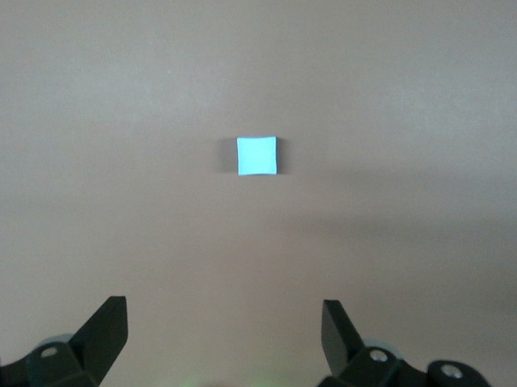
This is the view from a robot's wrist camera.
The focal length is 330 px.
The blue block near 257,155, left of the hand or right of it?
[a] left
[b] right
[b]
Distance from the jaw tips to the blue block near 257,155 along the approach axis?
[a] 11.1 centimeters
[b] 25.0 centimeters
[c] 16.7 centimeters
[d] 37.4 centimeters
[d]
